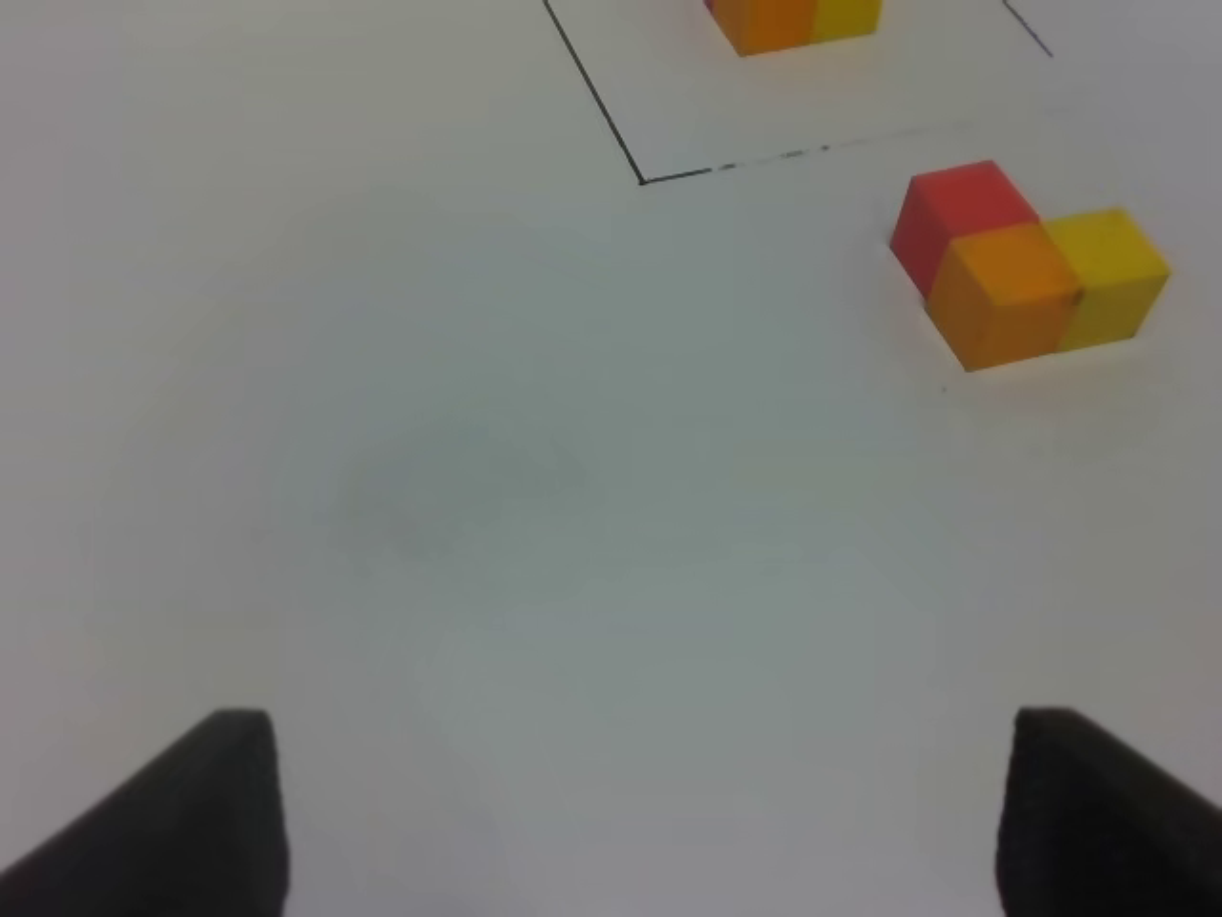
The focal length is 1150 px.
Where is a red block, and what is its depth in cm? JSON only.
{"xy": [974, 199], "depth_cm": 47.8}
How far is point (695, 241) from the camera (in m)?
0.514
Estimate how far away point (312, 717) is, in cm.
37.1
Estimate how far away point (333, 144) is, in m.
0.545
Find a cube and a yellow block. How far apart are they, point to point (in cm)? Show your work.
Cube: at (1007, 291), depth ≈ 44.5 cm
Yellow block: at (1121, 272), depth ≈ 45.0 cm
Difference in the image plane ≈ 4.6 cm
Depth difference = 45.0 - 44.5 = 0.5 cm
Distance = sqrt(difference in the image plane^2 + depth difference^2) = sqrt(4.6^2 + 0.5^2) = 4.6 cm
